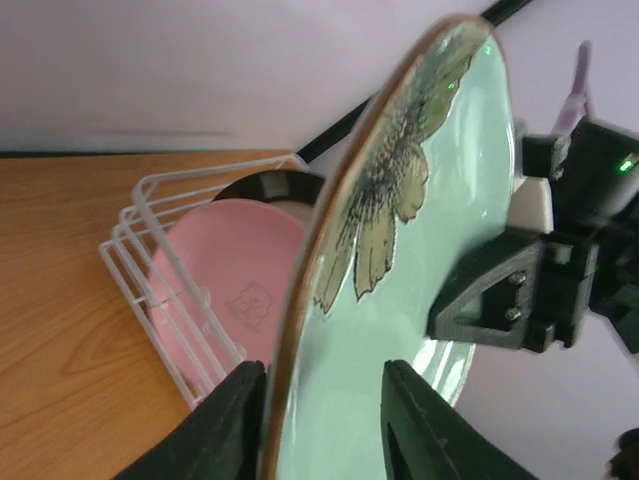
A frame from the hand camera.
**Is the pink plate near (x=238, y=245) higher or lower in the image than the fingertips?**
Higher

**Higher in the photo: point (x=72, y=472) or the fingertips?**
The fingertips

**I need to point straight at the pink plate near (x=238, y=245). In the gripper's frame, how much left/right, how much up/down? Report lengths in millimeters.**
Left by 74 mm, down by 78 mm

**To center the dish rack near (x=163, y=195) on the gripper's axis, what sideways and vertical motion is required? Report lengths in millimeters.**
Left by 197 mm, down by 80 mm

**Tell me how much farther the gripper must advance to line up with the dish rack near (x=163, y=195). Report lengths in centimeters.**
39.1 cm

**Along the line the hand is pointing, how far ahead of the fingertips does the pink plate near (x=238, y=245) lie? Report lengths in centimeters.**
24.2 cm

